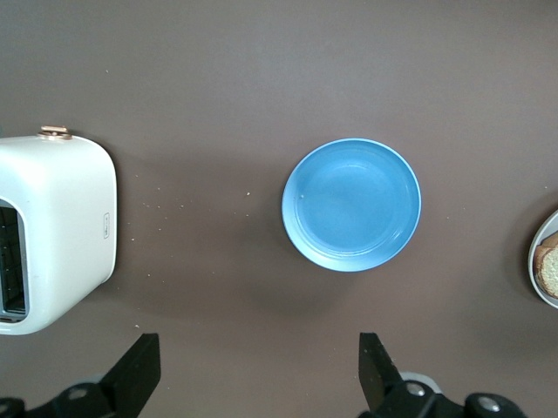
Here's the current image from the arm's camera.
How broad is the blue plate, in inches? Tell me briefly.
=> In reality, the blue plate is 7.8 in wide.
Can you estimate how far the blue plate at (350, 205) is from the white toaster at (52, 230), in inches? Use a full sentence.
=> The white toaster and the blue plate sit about 15.0 in from each other.
Estimate the distance between the camera and the white toaster. I need it in inches. Use a full sentence.
=> Seen from the camera, the white toaster lies at a depth of 14.5 in.
